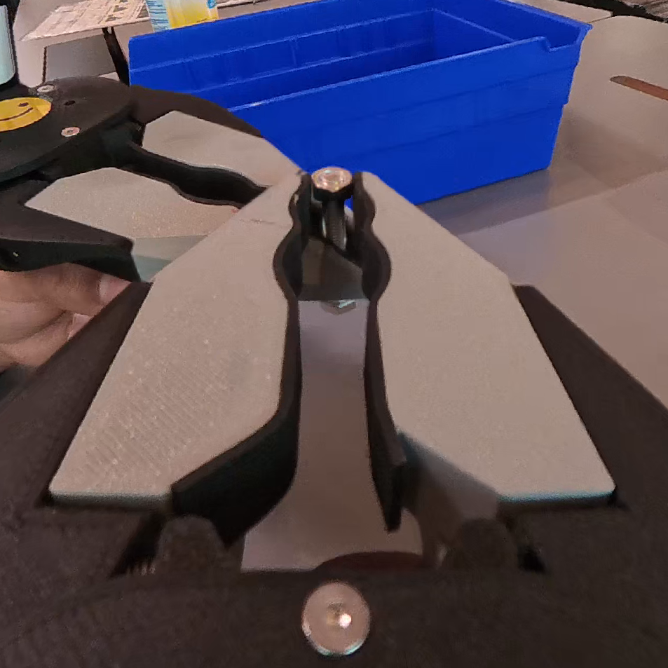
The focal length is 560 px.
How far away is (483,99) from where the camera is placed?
0.330 metres

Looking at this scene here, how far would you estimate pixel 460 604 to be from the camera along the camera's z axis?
5.6 cm

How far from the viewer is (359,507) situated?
23.5cm

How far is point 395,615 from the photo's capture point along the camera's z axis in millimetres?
56

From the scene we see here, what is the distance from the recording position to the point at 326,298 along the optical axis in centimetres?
14.9

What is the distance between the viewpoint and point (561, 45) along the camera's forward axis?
34.6cm

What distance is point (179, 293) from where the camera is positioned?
93 mm

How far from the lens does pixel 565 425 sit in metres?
0.075

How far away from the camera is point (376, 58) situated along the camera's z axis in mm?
486
